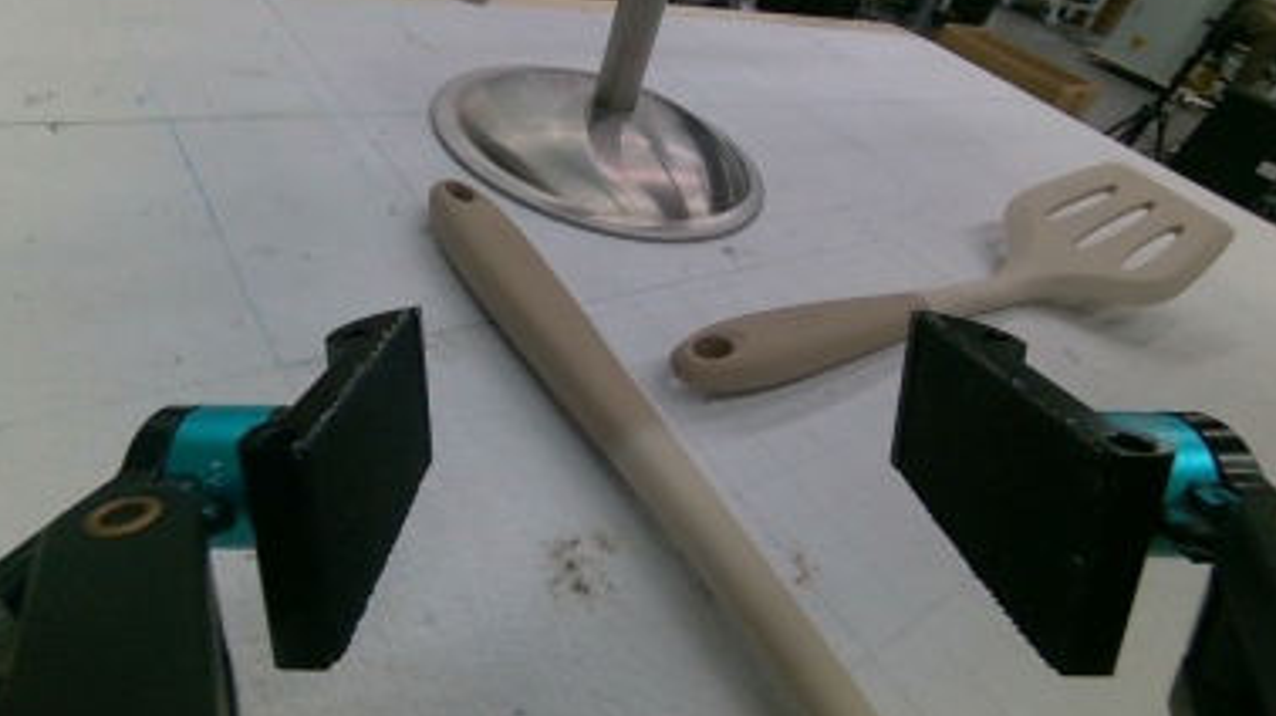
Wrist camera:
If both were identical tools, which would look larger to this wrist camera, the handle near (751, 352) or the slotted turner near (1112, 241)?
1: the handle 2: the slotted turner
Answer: 1: the handle
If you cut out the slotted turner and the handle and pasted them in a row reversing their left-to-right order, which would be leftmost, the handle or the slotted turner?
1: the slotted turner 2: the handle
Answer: 1: the slotted turner
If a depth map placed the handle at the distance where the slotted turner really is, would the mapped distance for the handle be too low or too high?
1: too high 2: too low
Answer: 1: too high
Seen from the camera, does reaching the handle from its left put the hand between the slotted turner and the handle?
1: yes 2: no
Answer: 2: no
